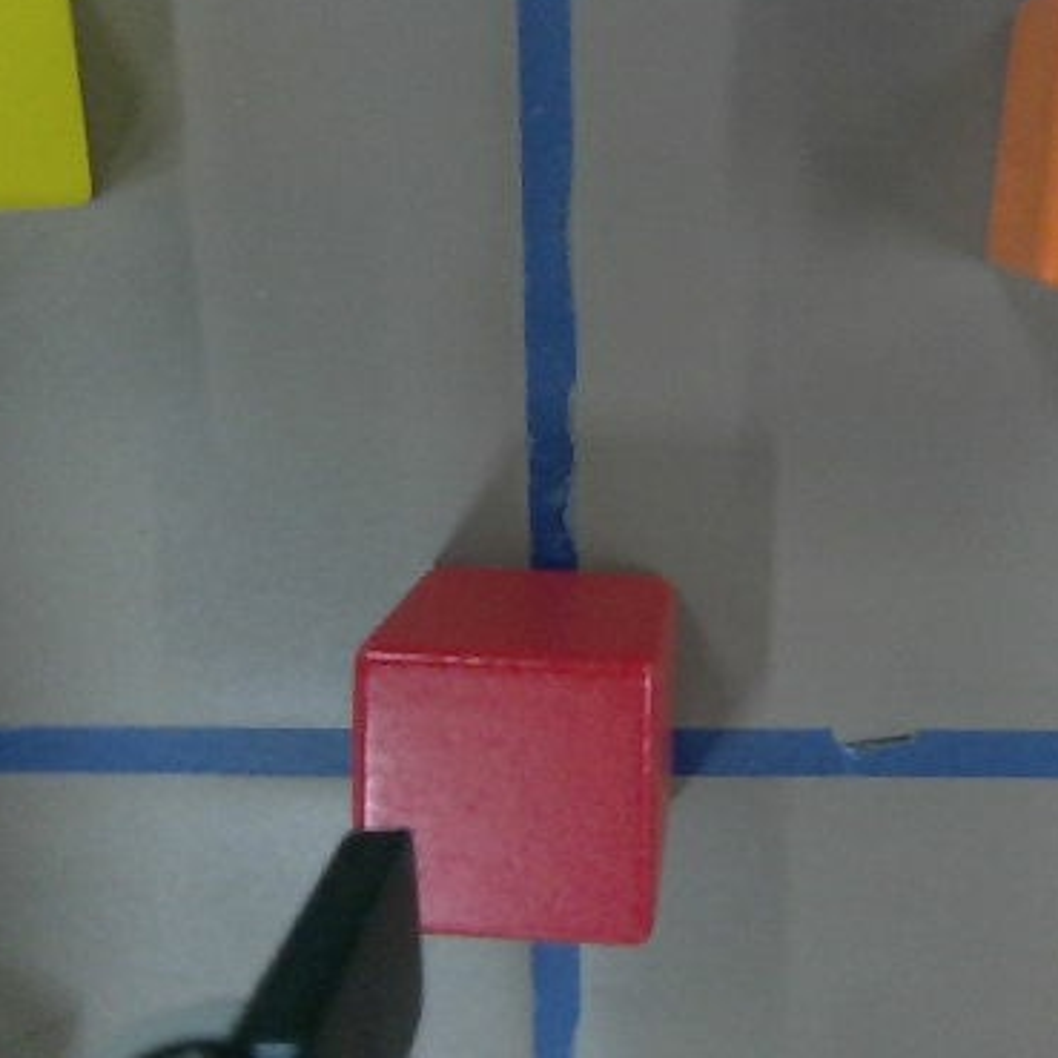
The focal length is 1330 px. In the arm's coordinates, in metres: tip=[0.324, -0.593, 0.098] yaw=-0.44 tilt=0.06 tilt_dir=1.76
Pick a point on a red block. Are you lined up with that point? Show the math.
Red block: at (511, 749)
Spot straight below the gripper: (794, 632)
Error right in the picture ≈ -0.046 m
Error up in the picture ≈ -0.006 m
Picture right, in the arm's axes = (cos(yaw), sin(yaw)) = (cos(-0.44), sin(-0.44)) = (0.905, -0.426)
Picture up, in the arm's axes = (-sin(yaw), cos(yaw)) = (0.426, 0.905)
Move = error right * picture right + error up * picture up = -0.046 * (0.905, -0.426) + (-0.006) * (0.426, 0.905) = (-0.044, 0.014) m
Goal = tip + move = (0.324, -0.593) + (-0.044, 0.014) = (0.280, -0.579) m
Length of the move = sqrt((-0.044)^2 + 0.014^2) = 0.046 m
Lined up (within 0.02 m)? 0.046 >= 0.02, so no
